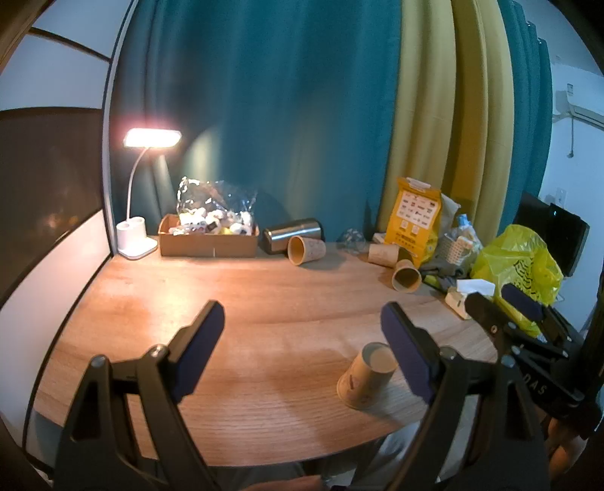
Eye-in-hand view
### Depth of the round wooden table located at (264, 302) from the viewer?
approx. 44.2 cm

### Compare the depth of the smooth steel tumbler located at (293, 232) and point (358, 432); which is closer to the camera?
point (358, 432)

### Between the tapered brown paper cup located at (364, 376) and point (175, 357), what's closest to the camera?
point (175, 357)

